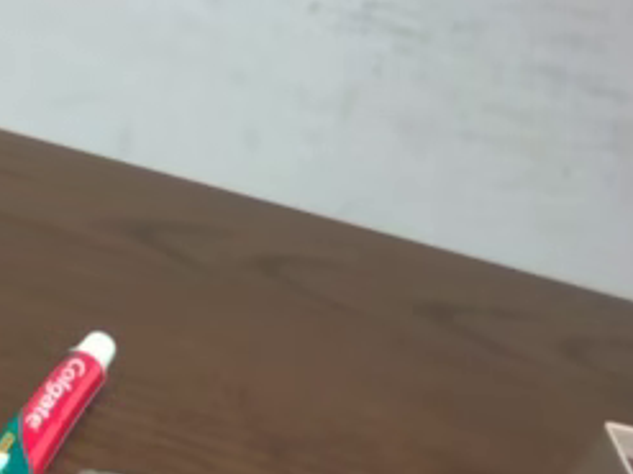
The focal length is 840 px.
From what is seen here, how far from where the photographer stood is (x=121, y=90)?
23.14 inches

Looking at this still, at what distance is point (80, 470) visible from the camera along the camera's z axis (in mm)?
328

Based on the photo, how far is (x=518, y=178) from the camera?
0.634 meters

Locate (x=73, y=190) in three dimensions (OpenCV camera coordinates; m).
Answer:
(-0.164, -0.032, 0.546)

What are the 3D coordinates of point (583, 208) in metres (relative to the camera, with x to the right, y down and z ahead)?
(0.183, -0.018, 0.646)

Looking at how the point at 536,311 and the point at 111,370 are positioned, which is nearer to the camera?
the point at 111,370

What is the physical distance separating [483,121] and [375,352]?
0.669 ft

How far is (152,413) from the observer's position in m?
0.376

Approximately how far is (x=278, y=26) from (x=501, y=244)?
231 millimetres

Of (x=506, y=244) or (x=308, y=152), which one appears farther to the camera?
(x=506, y=244)

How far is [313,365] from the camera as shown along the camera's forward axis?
45.9 centimetres

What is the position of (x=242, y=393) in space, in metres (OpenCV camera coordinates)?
(-0.038, 0.078, 0.414)

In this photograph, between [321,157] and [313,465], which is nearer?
[313,465]

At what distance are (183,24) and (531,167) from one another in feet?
0.860

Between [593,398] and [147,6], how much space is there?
1.228 feet

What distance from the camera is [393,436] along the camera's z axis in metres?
0.427

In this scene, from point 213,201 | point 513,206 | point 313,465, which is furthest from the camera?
point 513,206

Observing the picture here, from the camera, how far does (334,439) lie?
40.7 centimetres

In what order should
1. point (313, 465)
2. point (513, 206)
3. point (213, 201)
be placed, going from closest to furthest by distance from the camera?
point (313, 465)
point (213, 201)
point (513, 206)

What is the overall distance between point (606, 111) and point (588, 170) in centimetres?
4.2

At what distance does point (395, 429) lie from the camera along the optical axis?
434 mm

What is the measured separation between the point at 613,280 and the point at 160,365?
0.394m

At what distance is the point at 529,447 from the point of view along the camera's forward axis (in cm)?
46.1
